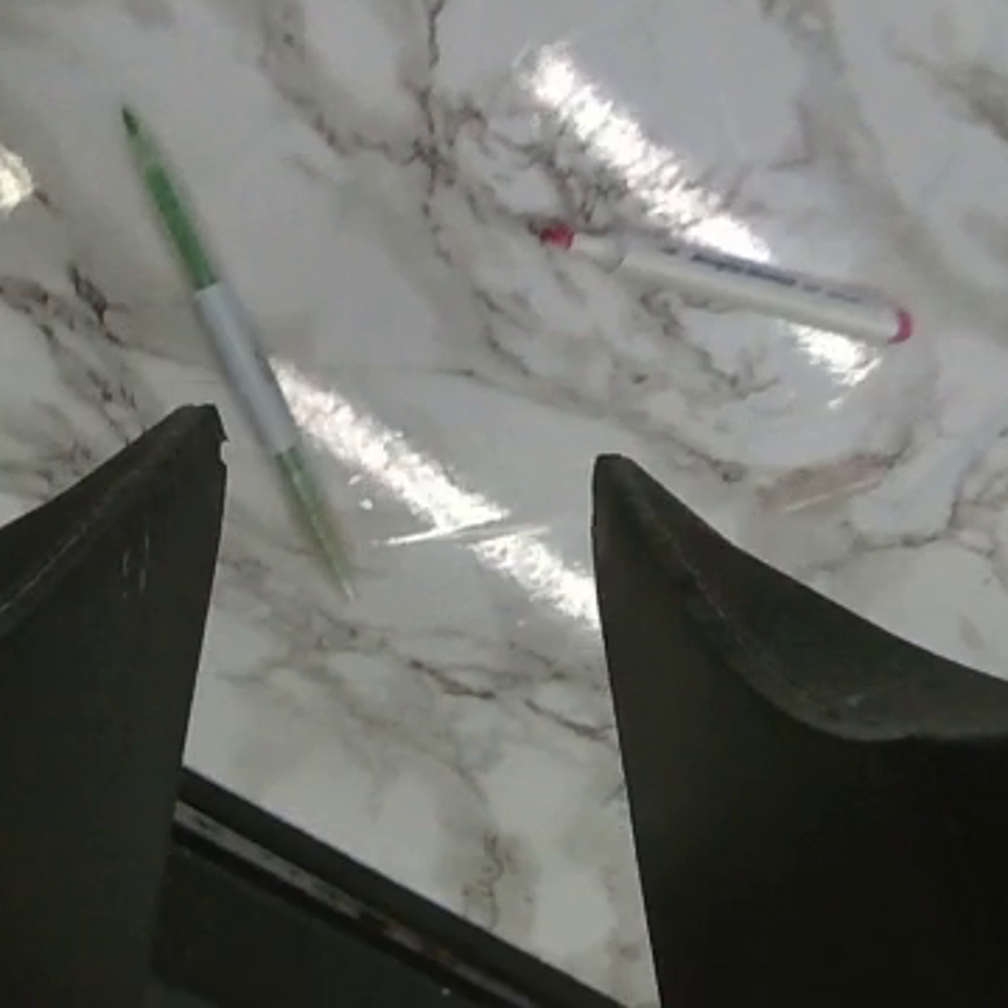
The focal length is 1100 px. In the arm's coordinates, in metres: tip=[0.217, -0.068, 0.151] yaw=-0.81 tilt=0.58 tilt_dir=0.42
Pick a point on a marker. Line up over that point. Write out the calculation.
Marker: pixel (847, 309)
Going straight down, the gripper lands at: (304, 247)
Offset right in the image ≈ 0.153 m
Offset up in the image ≈ -0.026 m
Image right, in the arm's axes = (cos(yaw), sin(yaw)) = (cos(-0.81), sin(-0.81)) = (0.689, -0.724)
Image up, in the arm's axes = (-sin(yaw), cos(yaw)) = (0.724, 0.689)
Move = offset right · image right + offset up · image up = 0.153 · (0.689, -0.724) + (-0.026) · (0.724, 0.689) = (0.087, -0.129) m
Target = tip + move = (0.217, -0.068) + (0.087, -0.129) = (0.304, -0.197) m
Distance to move = √(0.087² + (-0.129)²) = 0.156 m
Lined up before the move (within 0.02 m)? 0.156 ≥ 0.02, so no
